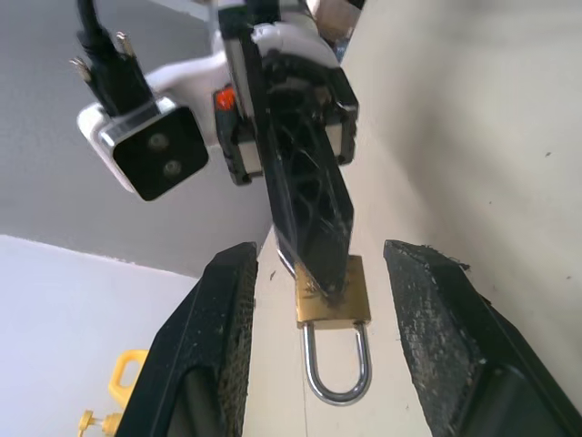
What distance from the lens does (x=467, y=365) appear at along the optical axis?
0.061 m

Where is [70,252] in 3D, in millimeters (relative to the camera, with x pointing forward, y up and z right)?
(828, -78, -513)

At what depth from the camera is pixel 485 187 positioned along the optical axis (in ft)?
0.659

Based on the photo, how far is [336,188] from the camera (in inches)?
4.72

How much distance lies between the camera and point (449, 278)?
2.90 inches

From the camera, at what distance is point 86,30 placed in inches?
5.21

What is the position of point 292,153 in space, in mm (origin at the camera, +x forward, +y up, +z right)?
(131, 24, 1)

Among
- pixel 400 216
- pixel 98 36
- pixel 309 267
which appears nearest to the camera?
pixel 309 267

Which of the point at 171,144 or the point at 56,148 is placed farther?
the point at 56,148

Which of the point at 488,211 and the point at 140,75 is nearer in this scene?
the point at 140,75

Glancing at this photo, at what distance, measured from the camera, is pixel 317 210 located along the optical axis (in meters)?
0.113

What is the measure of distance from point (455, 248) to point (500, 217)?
3.4 centimetres

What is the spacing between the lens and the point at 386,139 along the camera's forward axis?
34.4 centimetres

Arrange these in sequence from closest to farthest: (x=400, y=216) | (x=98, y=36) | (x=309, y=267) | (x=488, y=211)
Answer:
(x=309, y=267), (x=98, y=36), (x=488, y=211), (x=400, y=216)

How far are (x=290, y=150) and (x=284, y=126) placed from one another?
1.2 centimetres

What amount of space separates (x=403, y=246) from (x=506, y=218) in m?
0.114

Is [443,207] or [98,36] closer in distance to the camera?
[98,36]

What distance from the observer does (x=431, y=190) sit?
25.0cm

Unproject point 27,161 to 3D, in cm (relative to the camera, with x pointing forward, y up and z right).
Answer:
(69.4, 11.3, -51.5)

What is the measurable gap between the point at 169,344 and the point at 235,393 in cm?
1.6

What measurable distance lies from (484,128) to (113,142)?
202 mm

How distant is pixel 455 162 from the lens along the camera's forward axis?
0.763 ft

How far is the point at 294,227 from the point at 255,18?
11.4 cm
